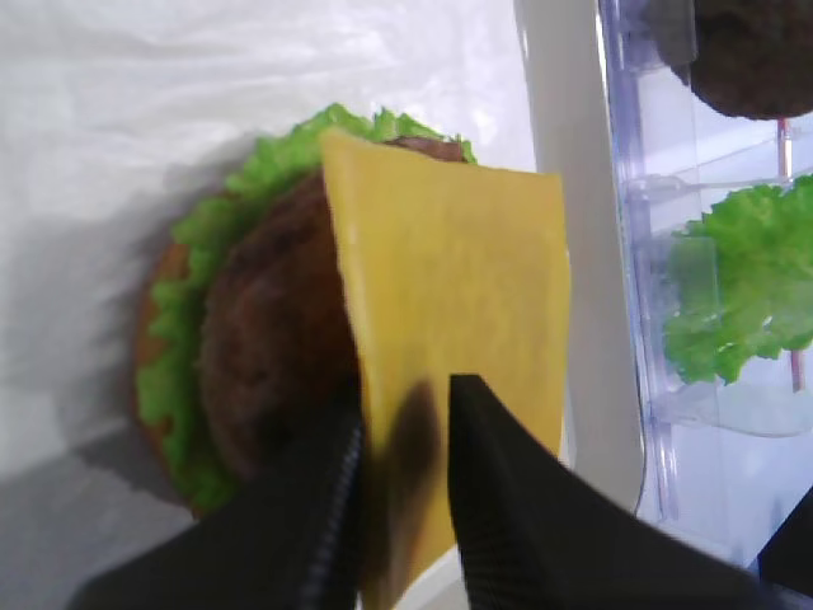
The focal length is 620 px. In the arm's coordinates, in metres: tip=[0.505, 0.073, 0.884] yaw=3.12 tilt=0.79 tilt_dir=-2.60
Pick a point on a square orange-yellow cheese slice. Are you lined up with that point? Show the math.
Square orange-yellow cheese slice: at (443, 278)
Where the gripper would land if lowered straight down: (413, 419)
Gap right in the picture ≈ 0.005 m
Gap up in the picture ≈ 0.027 m
Picture right, in the arm's axes = (cos(yaw), sin(yaw)) = (cos(3.12), sin(3.12)) = (-1.000, 0.022)
Picture up, in the arm's axes = (-sin(yaw), cos(yaw)) = (-0.022, -1.000)
Move = gap right × picture right + gap up × picture up = 0.005 × (-1.000, 0.022) + 0.027 × (-0.022, -1.000) = (-0.006, -0.027) m
Goal = tip + move = (0.505, 0.073) + (-0.006, -0.027) = (0.499, 0.046) m
Distance to move = √((-0.006)² + (-0.027)²) = 0.028 m
Lined up (within 0.02 m)? 0.028 ≥ 0.02, so no
